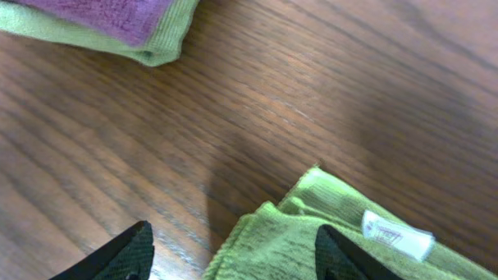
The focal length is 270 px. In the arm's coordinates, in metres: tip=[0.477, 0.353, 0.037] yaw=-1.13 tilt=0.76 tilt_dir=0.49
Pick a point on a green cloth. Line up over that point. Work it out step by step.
Green cloth: pixel (262, 265)
Where the gripper would land: (236, 242)
Gap right in the image ≈ 0.012 m
Gap up in the image ≈ -0.009 m
Image right, in the arm's axes = (cos(yaw), sin(yaw)) = (cos(-1.13), sin(-1.13)) = (0.427, -0.904)
Image up, in the arm's axes = (-sin(yaw), cos(yaw)) = (0.904, 0.427)
Move = gap right × image right + gap up × image up = 0.012 × (0.427, -0.904) + (-0.009) × (0.904, 0.427) = (-0.003, -0.015) m
New position = tip + move = (0.477, 0.353) + (-0.003, -0.015) = (0.474, 0.338) m
Length of the move = √((-0.003)² + (-0.015)²) = 0.015 m
Lined up before the move (within 0.02 m)? 0.015 < 0.02, so yes
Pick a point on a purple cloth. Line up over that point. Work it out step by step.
Purple cloth: pixel (125, 19)
Where the gripper would land: (236, 242)
Gap right in the image ≈ -0.049 m
Gap up in the image ≈ 0.094 m
Image right, in the arm's axes = (cos(yaw), sin(yaw)) = (cos(-1.13), sin(-1.13)) = (0.427, -0.904)
Image up, in the arm's axes = (-sin(yaw), cos(yaw)) = (0.904, 0.427)
Move = gap right × image right + gap up × image up = -0.049 × (0.427, -0.904) + 0.094 × (0.904, 0.427) = (0.064, 0.084) m
New position = tip + move = (0.477, 0.353) + (0.064, 0.084) = (0.541, 0.437) m
Length of the move = √(0.064² + 0.084²) = 0.106 m
Lined up before the move (within 0.02 m)? 0.106 ≥ 0.02, so no
